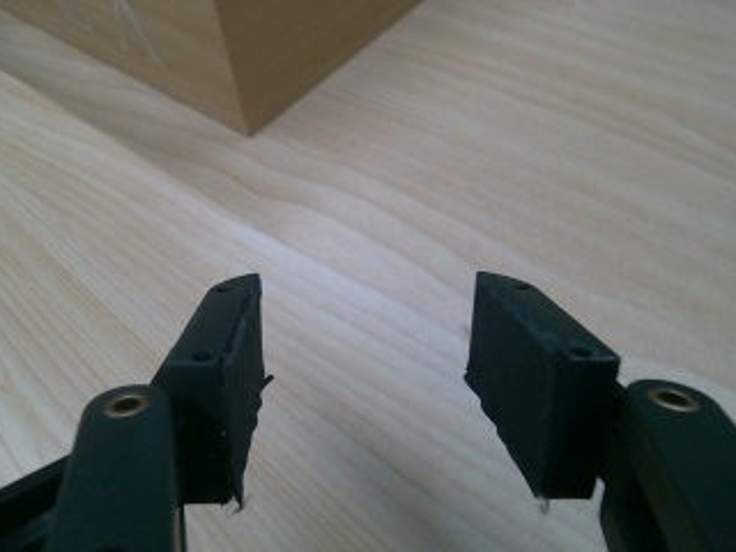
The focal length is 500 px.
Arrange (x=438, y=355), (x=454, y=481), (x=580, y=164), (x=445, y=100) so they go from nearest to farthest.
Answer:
(x=454, y=481)
(x=438, y=355)
(x=580, y=164)
(x=445, y=100)

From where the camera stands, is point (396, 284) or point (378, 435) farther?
point (396, 284)

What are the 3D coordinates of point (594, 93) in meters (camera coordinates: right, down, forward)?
(0.097, -0.079, 0.223)

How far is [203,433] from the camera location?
70 millimetres

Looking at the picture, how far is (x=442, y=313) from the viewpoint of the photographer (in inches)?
6.38

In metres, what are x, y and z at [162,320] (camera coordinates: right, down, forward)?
(-0.069, 0.015, 0.161)

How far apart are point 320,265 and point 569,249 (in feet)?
0.28

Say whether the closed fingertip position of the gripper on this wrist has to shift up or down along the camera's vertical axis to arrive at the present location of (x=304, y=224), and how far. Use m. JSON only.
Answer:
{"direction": "up", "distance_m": 0.026}

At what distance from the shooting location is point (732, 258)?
172 millimetres

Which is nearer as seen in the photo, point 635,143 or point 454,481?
point 454,481

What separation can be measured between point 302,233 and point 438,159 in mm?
63

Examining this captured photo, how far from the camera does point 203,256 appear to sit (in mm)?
176

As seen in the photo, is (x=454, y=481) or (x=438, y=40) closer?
(x=454, y=481)

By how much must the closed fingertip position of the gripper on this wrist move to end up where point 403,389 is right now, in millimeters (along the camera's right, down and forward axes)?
(11, 27, 35)

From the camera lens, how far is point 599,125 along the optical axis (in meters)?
0.21

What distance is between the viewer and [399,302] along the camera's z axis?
16.4cm

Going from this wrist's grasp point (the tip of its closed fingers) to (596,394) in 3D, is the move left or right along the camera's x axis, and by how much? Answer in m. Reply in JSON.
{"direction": "right", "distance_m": 0.033}

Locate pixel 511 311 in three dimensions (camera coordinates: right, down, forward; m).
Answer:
(0.024, 0.006, 0.087)

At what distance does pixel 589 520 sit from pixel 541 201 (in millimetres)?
107

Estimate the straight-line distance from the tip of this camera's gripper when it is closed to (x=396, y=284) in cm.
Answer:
5.7

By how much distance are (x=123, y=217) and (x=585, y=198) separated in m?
0.17

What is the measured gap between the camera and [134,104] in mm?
228

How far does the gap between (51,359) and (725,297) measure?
0.21 meters

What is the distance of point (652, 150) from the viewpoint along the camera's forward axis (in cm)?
20.2

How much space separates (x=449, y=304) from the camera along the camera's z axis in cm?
16.4

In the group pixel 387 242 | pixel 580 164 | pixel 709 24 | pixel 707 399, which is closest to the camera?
pixel 707 399

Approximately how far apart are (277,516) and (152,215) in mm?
121
